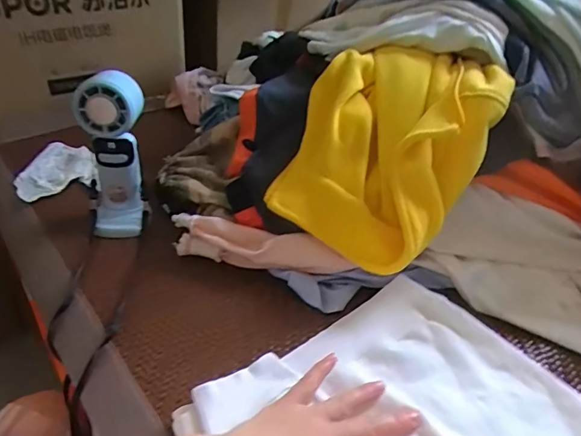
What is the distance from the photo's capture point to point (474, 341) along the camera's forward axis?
16.68 inches

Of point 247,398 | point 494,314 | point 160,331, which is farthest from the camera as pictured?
point 494,314

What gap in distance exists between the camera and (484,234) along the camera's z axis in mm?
493

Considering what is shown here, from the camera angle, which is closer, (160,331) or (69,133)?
(160,331)

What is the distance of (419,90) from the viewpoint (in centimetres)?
47.7

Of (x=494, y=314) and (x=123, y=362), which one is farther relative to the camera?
(x=494, y=314)

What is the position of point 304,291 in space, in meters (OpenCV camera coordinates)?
(0.014, 0.075, 0.457)

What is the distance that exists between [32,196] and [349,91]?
400mm

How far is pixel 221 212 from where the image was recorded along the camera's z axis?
50.8 cm

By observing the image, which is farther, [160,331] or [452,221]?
[452,221]

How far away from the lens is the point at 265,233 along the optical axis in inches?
18.91

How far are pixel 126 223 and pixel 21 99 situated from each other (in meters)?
0.39

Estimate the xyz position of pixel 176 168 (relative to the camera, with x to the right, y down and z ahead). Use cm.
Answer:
(-14.3, -6.2, 56.0)

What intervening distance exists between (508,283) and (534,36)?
0.911 feet

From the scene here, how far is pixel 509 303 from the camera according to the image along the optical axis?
18.11 inches

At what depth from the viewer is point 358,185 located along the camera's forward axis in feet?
1.50

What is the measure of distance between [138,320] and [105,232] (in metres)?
0.13

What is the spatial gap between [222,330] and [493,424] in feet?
0.79

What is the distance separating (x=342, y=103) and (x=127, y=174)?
25.1cm

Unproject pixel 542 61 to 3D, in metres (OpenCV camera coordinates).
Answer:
(0.274, -0.170, 0.486)

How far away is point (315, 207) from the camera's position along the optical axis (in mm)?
464

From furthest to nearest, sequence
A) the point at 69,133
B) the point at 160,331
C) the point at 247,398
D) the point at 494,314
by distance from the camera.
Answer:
the point at 69,133 > the point at 494,314 > the point at 160,331 > the point at 247,398

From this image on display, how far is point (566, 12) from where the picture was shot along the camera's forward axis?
0.50m
